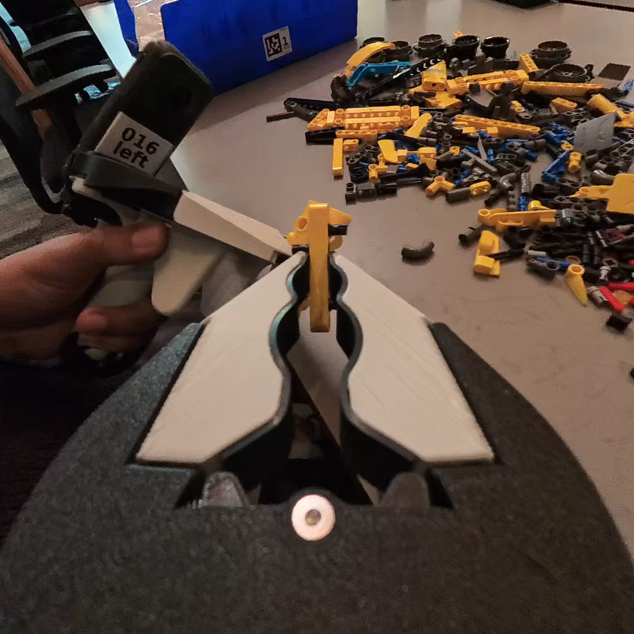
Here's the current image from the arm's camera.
- what's the real distance the spot at <80, 96> to the spot at <95, 46>
Answer in mm. Number only.
= 188
- What's the depth to the spot at <591, 343> in mm? Number only.
= 178
- For this photo, is the spot at <501, 447> or the spot at <80, 96> closer to the camera?
= spot at <501, 447>
- Determine whether the spot at <419, 271> or the spot at <179, 384> is closer to the camera.
= spot at <179, 384>
